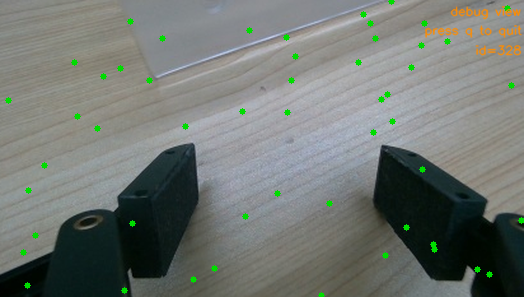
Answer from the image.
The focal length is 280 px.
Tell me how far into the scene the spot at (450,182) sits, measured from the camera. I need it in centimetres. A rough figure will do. 9
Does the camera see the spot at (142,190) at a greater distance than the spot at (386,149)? no
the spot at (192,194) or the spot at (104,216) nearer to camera spot at (104,216)
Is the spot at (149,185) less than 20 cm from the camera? yes
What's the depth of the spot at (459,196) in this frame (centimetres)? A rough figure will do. 8
